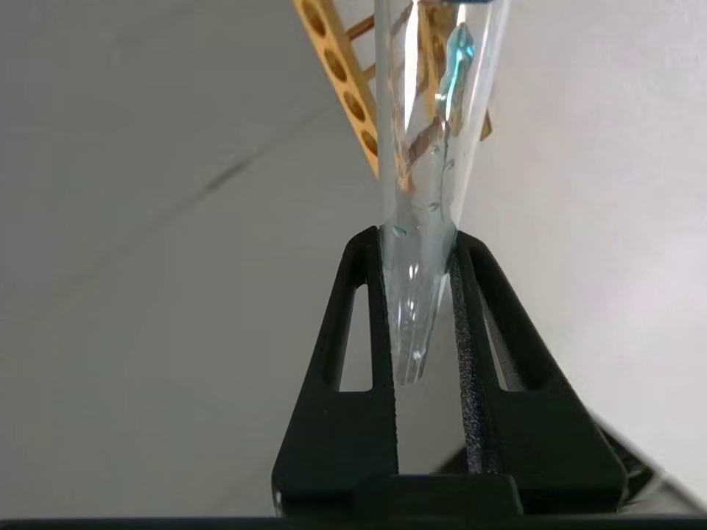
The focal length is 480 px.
foreground pick, the spot at pixel x=643, y=298 vs the spot at pixel x=75, y=146:
The spot at pixel x=643, y=298.
the spot at pixel x=260, y=252 depth estimate:
58 cm.
sensor-to-spot at pixel x=588, y=311 distance:
41 cm.
farther from lens, the spot at pixel x=563, y=93 or the spot at pixel x=254, y=372:
The spot at pixel x=254, y=372.
the spot at pixel x=605, y=164 depth value:
28 cm.
